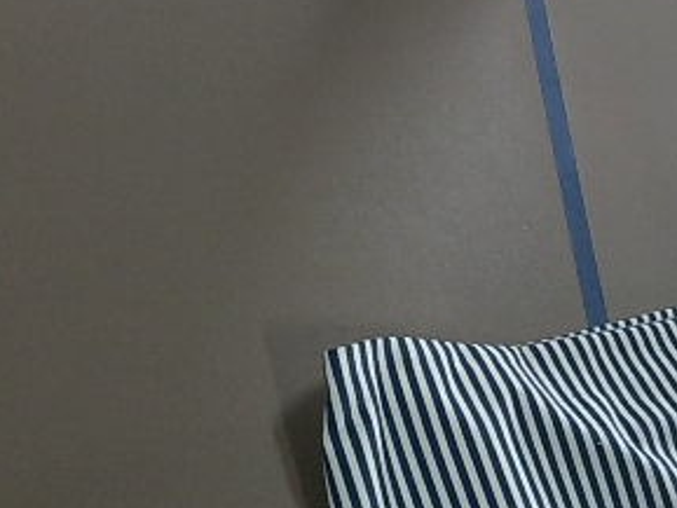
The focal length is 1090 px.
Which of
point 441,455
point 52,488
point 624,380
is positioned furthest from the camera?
point 624,380

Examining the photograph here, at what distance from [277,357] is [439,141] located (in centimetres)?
11.8

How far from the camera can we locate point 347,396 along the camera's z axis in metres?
0.390

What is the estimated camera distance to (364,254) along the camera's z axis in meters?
0.427

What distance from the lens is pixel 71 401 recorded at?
0.381m

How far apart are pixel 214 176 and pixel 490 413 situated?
13.8cm

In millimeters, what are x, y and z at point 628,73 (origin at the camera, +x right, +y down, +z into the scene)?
(134, -84, 493)

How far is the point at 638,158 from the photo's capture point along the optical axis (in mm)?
476

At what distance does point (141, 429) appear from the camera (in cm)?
38.3

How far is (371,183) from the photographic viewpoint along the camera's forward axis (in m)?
0.440

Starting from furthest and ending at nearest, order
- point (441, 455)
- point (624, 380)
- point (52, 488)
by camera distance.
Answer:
point (624, 380) → point (441, 455) → point (52, 488)

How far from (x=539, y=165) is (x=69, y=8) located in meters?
0.200

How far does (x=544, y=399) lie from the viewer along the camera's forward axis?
1.345 ft

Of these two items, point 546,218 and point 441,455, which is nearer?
point 441,455

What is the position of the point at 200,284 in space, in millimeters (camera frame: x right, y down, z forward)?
(-50, 11, 407)

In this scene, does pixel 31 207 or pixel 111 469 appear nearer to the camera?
pixel 111 469

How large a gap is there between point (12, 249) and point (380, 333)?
134mm

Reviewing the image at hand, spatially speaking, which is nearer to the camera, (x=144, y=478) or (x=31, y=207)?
(x=144, y=478)

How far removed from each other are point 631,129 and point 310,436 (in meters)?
0.205

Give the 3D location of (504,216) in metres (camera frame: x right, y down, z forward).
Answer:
(0.069, -0.016, 0.448)

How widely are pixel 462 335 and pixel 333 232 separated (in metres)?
0.064

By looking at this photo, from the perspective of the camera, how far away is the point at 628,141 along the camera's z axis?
0.478 metres

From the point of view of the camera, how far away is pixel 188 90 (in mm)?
437
